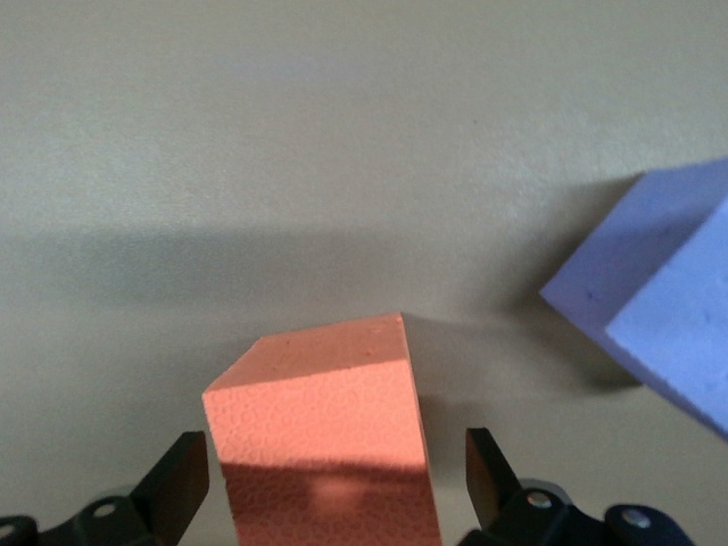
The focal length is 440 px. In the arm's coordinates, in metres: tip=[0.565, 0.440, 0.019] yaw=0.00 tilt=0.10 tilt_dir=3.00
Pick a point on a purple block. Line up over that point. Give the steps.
Purple block: at (643, 287)
Where the gripper would land: (337, 435)
Error right in the image ~ 0.088 m
Error up in the image ~ 0.060 m
Image right, in the arm's axes = (cos(yaw), sin(yaw)) = (cos(0.00), sin(0.00)) = (1.000, 0.000)
Image up, in the arm's axes = (-sin(yaw), cos(yaw)) = (0.000, 1.000)
Move = error right * image right + error up * image up = 0.088 * (1.000, 0.000) + 0.060 * (0.000, 1.000) = (0.088, 0.060) m
Target = tip + move = (0.565, 0.440) + (0.088, 0.060) = (0.653, 0.500) m
Distance to move = sqrt(0.088**2 + 0.060**2) = 0.107 m
Lined up before moving (within 0.02 m)? 0.107 >= 0.02, so no
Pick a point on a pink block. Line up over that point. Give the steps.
Pink block: at (314, 414)
Where the gripper would land: (337, 435)
Error right in the image ~ 0.001 m
Error up in the image ~ 0.025 m
Image right, in the arm's axes = (cos(yaw), sin(yaw)) = (cos(0.00), sin(0.00)) = (1.000, 0.000)
Image up, in the arm's axes = (-sin(yaw), cos(yaw)) = (0.000, 1.000)
Move = error right * image right + error up * image up = 0.001 * (1.000, 0.000) + 0.025 * (0.000, 1.000) = (0.001, 0.025) m
Target = tip + move = (0.565, 0.440) + (0.001, 0.025) = (0.566, 0.465) m
Distance to move = sqrt(0.001**2 + 0.025**2) = 0.025 m
Lined up before moving (within 0.02 m)? 0.025 >= 0.02, so no
